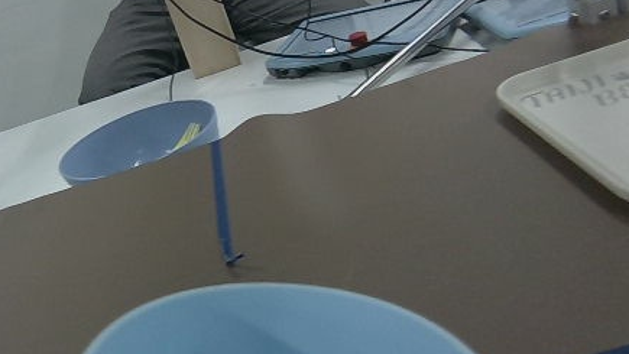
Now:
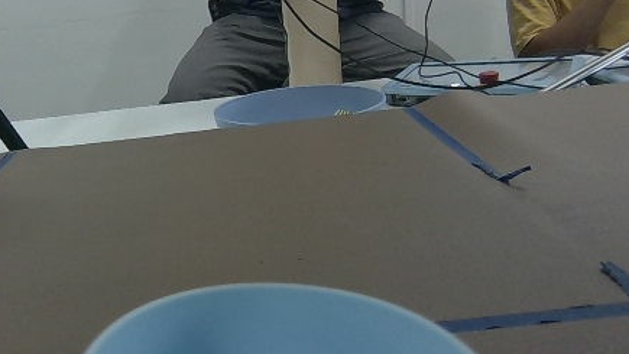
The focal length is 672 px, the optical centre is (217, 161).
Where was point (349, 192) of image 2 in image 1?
[100, 293]
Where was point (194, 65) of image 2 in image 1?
[101, 59]
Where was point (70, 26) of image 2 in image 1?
[7, 13]
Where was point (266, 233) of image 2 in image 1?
out of view
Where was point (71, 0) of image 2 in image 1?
out of view
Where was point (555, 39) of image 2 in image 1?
out of view
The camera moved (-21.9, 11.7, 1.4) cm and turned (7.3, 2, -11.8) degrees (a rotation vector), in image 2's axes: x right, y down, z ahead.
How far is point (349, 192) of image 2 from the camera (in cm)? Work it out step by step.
In image 1: (100, 293)
Lens distortion: small
Corrected for the turn = (100, 293) rotated by (-7.3, -2, 11.8) degrees = (37, 355)
Disparity in x = 37 - 349 = -312 px
Pixels from centre = 37 - 217 = -180 px
Depth = (focal length * move right - pixels from centre * move ahead) / disparity = (672 * (-21.9) - (-180) * 1.4) / (-312) = (-14716.8 - (-252)) / (-312) = -14464.8 / (-312) = 46.4 cm
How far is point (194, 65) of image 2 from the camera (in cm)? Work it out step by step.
In image 1: (101, 59)
Lens distortion: small
Corrected for the turn = (101, 59) rotated by (-7.3, -2, 11.8) degrees = (93, 121)
Disparity in x = 93 - 194 = -101 px
Pixels from centre = 93 - 217 = -124 px
Depth = (focal length * move right - pixels from centre * move ahead) / disparity = (672 * (-21.9) - (-124) * 1.4) / (-101) = (-14716.8 - (-173.6)) / (-101) = -14543.2 / (-101) = 144.0 cm
